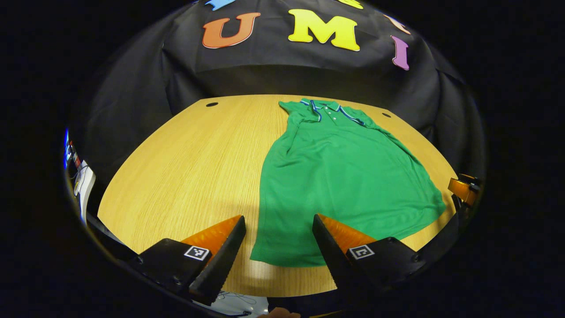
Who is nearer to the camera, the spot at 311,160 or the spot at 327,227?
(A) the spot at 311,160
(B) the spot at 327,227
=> B
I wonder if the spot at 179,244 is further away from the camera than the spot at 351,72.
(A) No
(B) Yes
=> A
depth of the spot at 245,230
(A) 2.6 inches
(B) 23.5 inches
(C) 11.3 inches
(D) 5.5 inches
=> D
